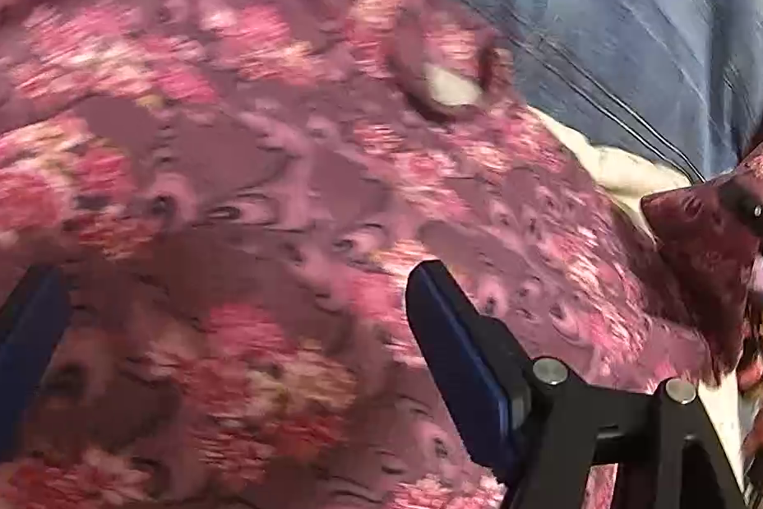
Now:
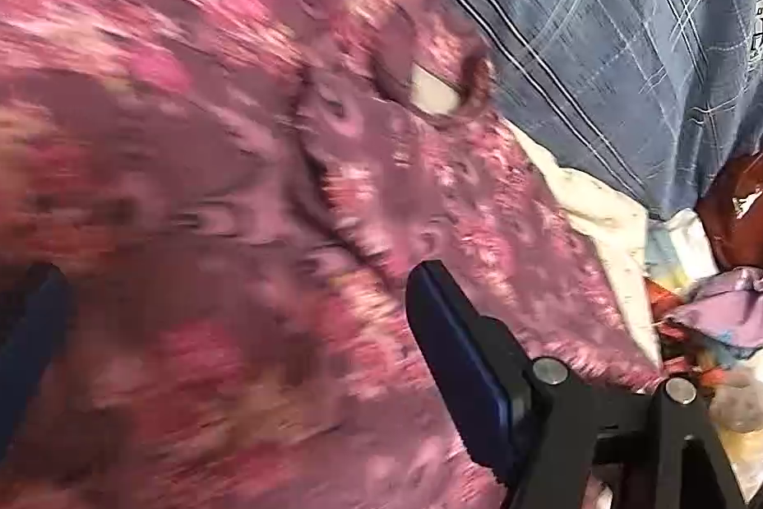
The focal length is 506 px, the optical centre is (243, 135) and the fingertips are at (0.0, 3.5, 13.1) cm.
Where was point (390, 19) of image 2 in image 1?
[399, 22]
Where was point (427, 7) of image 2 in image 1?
[434, 7]
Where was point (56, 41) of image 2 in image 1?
[91, 69]
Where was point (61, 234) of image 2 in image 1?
[105, 228]
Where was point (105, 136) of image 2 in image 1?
[142, 145]
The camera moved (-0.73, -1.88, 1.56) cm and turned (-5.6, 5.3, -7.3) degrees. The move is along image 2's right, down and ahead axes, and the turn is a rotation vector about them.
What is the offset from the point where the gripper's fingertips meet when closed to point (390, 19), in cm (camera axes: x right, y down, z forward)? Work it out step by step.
Same point in image 1: (399, 22)
Lens distortion: small
With the camera's turn undone = (399, 22) rotated by (5.6, -5.3, 7.3) degrees = (368, -10)
Parallax in y = -10 − 19 = -29 px
Pixels from centre = -10 − 135 = -145 px
Depth = (focal length × move down − pixels from centre × move ahead) / parallax = (506 × (-1.88) − (-145) × 1.56) / (-29) = (-951.28 − (-226.2)) / (-29) = -725.08 / (-29) = 25.0 cm
Right of the camera ≈ 7.7 cm
Down from the camera ≈ -6.0 cm
From the fingertips = (right, down, depth) − fingertips = (7.7, -6.0, 25.0) − (0.0, 3.5, 13.1) = (7.7, -9.5, 11.9) cm
Between the fingers? no
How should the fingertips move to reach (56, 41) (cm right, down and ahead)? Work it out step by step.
Same point in image 1: (91, 69)
Lens distortion: small
With the camera's turn undone = (91, 69) rotated by (5.6, -5.3, 7.3) degrees = (48, -8)
Parallax in y = -8 − 41 = -49 px
Pixels from centre = -8 − 135 = -143 px
Depth = (focal length × move down − pixels from centre × move ahead) / parallax = (506 × (-1.88) − (-143) × 1.56) / (-49) = (-951.28 − (-223.08)) / (-49) = -728.2 / (-49) = 14.9 cm
Right of the camera ≈ -5.9 cm
Down from the camera ≈ -2.9 cm
From the fingertips = (right, down, depth) − fingertips = (-5.9, -2.9, 14.9) − (0.0, 3.5, 13.1) = (-5.9, -6.4, 1.8) cm
Between the fingers? no
